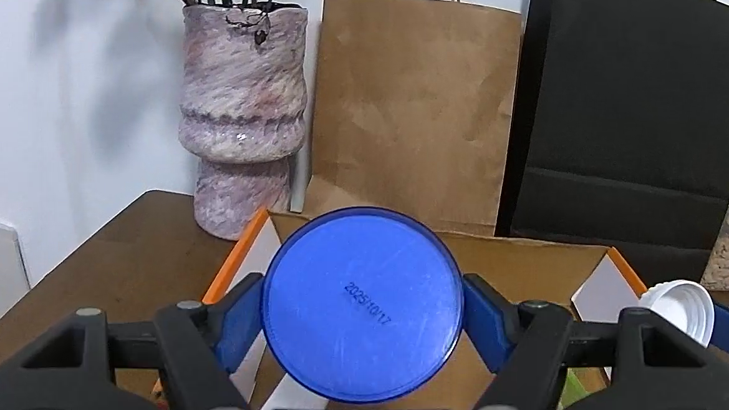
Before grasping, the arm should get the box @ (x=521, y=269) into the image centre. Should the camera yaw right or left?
right

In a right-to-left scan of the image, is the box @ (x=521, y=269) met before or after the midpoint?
before

